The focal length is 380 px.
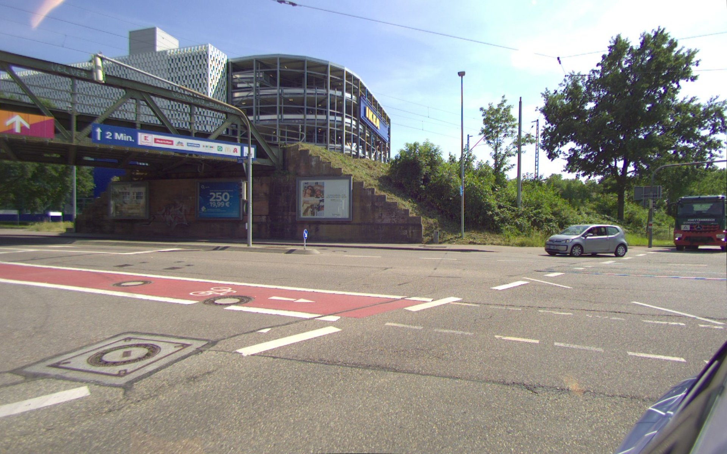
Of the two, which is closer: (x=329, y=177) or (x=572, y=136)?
(x=329, y=177)

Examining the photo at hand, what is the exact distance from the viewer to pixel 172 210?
28563 millimetres

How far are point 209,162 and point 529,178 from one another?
30.2 meters

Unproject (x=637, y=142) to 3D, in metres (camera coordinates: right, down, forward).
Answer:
(26.57, -7.39, 35.81)

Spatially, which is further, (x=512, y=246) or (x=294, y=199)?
(x=294, y=199)

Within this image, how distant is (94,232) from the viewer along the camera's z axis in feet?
101

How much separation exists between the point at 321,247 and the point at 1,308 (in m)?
14.2

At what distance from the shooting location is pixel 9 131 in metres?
17.7

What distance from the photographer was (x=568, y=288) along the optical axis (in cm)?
836

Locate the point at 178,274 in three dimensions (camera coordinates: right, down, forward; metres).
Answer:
(-4.78, 1.31, 9.98)

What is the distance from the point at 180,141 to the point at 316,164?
27.3 feet

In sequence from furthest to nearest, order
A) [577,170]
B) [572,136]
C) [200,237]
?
[577,170], [572,136], [200,237]

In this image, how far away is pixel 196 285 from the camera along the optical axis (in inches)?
333

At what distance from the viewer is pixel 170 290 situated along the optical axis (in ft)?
25.1

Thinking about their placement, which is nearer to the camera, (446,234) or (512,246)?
(512,246)

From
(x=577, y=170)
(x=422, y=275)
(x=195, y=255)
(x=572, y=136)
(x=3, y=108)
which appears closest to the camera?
(x=422, y=275)

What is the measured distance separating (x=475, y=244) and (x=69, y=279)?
1880 cm

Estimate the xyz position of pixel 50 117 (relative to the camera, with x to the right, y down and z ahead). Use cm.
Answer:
(-1529, -505, 1864)

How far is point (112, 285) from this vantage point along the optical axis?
27.1ft

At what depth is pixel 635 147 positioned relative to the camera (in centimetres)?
3647

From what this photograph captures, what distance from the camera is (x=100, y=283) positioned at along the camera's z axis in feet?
27.6

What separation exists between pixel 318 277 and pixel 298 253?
6.47 metres

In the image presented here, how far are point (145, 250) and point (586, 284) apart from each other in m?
16.3
